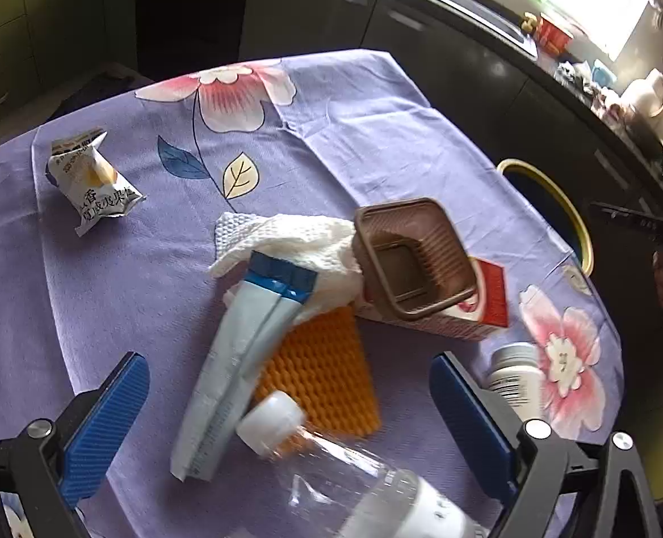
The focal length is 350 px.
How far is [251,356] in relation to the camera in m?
0.159

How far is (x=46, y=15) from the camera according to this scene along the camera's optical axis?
0.771 m

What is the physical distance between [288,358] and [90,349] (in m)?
0.121

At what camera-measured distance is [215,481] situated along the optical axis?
15.8 cm

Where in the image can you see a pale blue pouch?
[234,377]

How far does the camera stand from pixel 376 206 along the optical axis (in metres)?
0.196

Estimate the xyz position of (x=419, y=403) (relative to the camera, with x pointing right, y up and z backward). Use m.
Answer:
(0.060, -0.089, -0.217)

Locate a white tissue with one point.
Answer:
[292, 241]

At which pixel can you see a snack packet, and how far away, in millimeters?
(88,178), 187 millimeters

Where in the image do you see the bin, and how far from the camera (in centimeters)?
(569,219), 52.6 centimeters

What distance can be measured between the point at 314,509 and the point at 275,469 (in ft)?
0.107

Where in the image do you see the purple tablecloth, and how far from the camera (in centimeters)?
[7, 298], 15.7 centimeters

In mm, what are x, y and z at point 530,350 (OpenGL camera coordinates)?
(144, -58, -217)

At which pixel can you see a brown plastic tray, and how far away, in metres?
(409, 257), 0.227 metres

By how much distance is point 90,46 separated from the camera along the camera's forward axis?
3.601ft

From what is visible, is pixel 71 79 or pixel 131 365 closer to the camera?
pixel 131 365

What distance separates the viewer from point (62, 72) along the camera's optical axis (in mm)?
1058

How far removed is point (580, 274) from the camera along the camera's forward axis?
345 mm

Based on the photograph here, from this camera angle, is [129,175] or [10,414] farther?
[129,175]

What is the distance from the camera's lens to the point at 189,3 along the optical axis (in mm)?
872

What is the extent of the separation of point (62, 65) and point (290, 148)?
1.601 metres

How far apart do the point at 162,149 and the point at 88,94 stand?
1543mm

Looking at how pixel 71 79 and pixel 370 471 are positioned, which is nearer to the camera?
pixel 370 471
